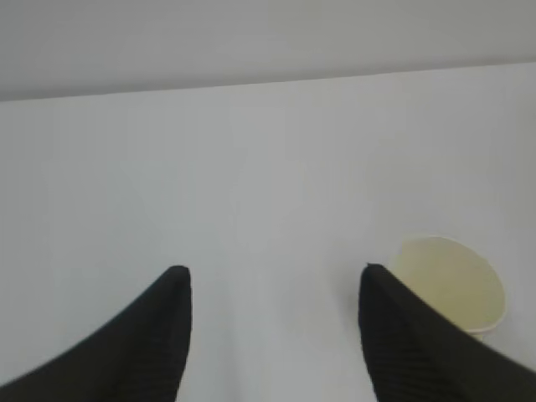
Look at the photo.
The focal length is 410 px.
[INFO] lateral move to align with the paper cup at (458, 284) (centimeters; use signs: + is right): 13.1
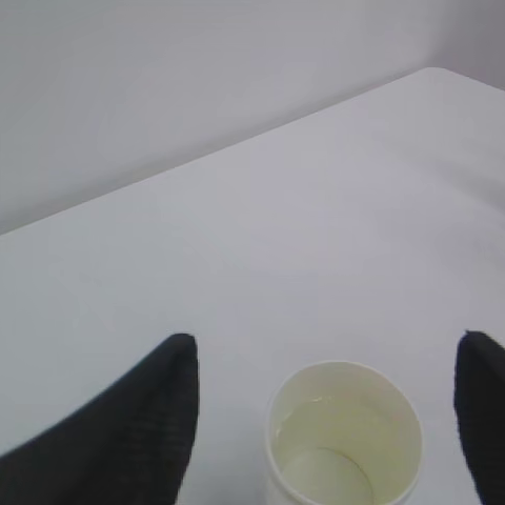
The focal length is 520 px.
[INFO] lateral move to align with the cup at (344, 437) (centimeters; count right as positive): 1.2
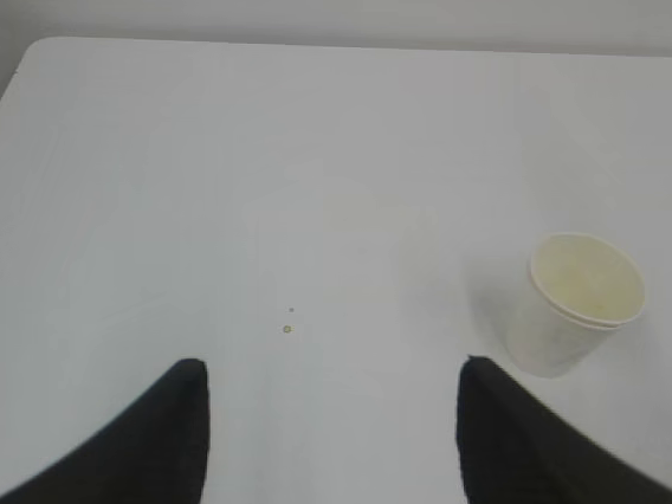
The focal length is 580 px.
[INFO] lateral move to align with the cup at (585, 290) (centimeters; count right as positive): 17.9
